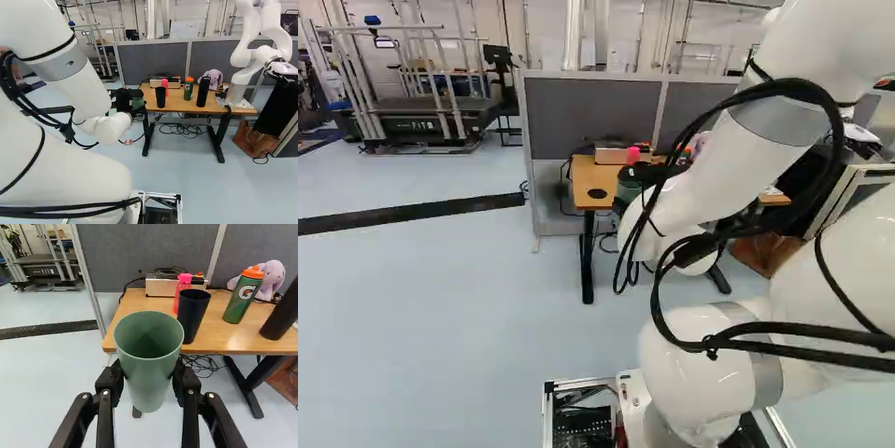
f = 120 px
Which has the larger distance to the camera, the box at <160, 287> or the green cup at <147, 388>? Answer in JSON.
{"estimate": "box"}
How far is the spot at <144, 306> from the plush toy at <273, 275>? Use centimetres. Roughly is fine. Answer in JSON.
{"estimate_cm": 67}
What distance is there between the green cup at <147, 388> and the box at <160, 287>? Use centimetres. Roughly is fine. Answer in JSON.
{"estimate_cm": 66}
From where the camera stands, is the spot at <40, 391> or the plush toy at <273, 275> closer? Answer in JSON.
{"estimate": "plush toy at <273, 275>"}
Tell me how far into the scene the spot at <114, 414> sits, measured from the camera. Use centimetres. Roughly is fine. Answer in JSON.
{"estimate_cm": 87}
please estimate depth for the spot at <144, 306>
Use centimetres. Roughly is fine. Answer in JSON.
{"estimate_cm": 66}
